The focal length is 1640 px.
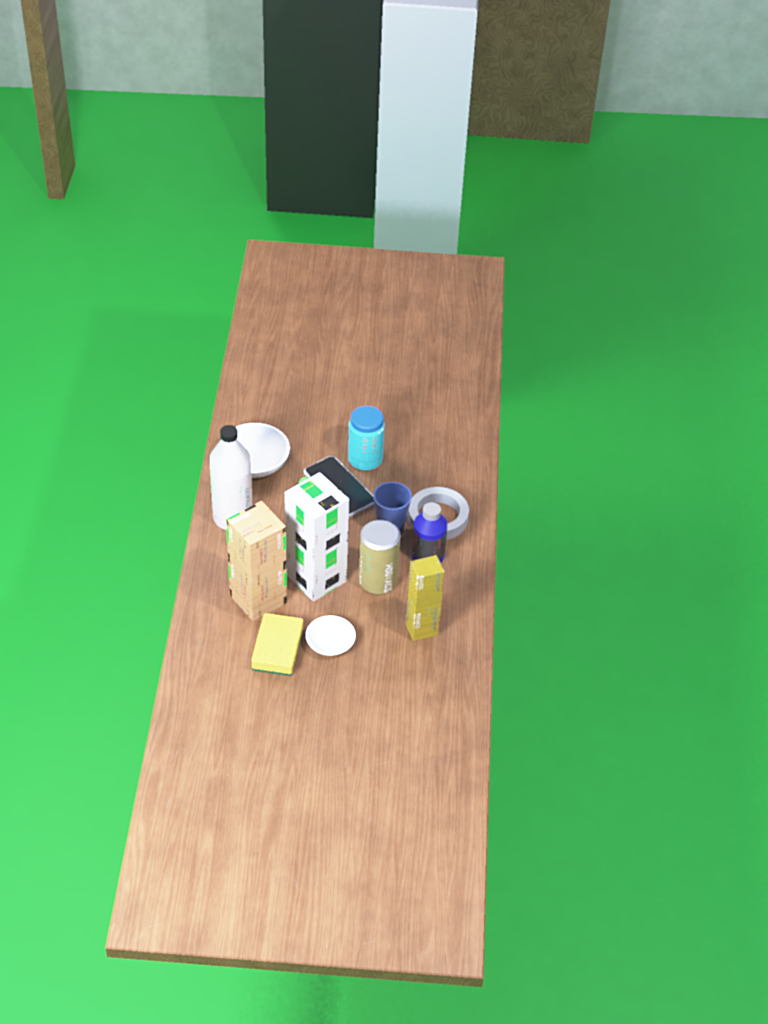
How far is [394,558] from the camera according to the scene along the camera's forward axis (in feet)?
8.998

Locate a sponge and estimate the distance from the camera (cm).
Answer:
[277,644], 268.2 cm

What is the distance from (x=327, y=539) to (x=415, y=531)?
0.595 ft

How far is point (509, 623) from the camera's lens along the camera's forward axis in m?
3.868

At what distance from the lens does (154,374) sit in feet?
14.466

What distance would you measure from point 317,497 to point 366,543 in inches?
4.80

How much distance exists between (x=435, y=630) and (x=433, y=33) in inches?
56.71

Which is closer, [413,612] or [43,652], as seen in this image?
[413,612]

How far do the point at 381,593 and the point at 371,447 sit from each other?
11.77 inches

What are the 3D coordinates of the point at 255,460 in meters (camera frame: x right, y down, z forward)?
(-0.234, -0.094, 2.999)

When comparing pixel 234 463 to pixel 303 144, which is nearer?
pixel 234 463

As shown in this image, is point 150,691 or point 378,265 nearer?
point 378,265

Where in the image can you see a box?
(424,597)

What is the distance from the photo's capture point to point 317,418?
308.6cm

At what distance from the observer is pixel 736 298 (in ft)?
15.459

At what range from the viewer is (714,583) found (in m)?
3.975

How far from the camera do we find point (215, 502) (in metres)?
2.853

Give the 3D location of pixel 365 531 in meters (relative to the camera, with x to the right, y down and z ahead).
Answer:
(-0.031, 0.032, 2.731)

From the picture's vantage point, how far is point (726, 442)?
4308 mm
